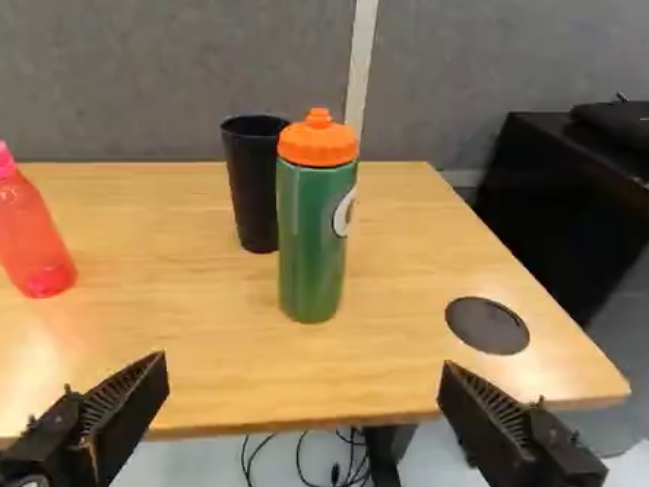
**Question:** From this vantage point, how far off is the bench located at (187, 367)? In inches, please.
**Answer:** 12.8 in.

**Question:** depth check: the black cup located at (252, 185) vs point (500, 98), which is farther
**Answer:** Point (500, 98).

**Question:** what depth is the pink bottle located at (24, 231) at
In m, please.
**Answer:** 0.347 m.

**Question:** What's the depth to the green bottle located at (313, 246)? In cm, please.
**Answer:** 33.0 cm.

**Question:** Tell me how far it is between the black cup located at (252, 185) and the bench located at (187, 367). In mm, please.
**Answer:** 225 mm.

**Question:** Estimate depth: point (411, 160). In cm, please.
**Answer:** 86.4 cm.

